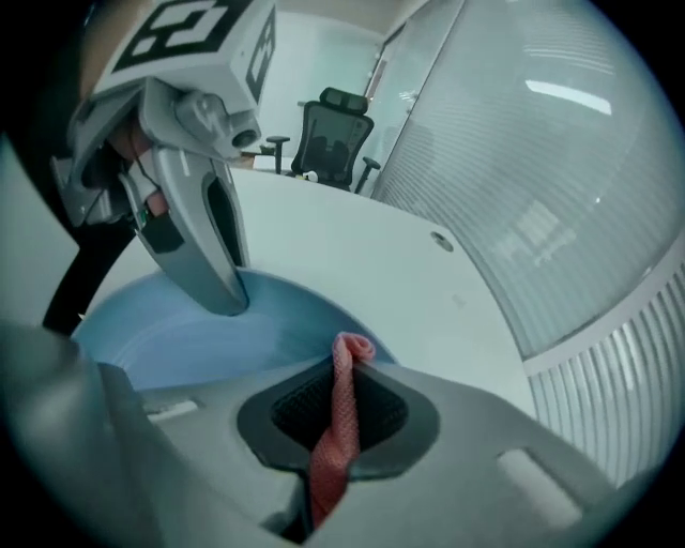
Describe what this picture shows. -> A gripper holds a piece of fabric near a blue round surface on a white table, with another gripper carrying a black-and-white marker cube and an office chair in the background.
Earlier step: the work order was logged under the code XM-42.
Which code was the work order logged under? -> XM-42
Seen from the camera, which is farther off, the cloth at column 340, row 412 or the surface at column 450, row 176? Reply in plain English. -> The surface at column 450, row 176 is further away.
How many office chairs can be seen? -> There is one office chair.
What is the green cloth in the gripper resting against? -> The cloth held in the gripper is pink, not green.
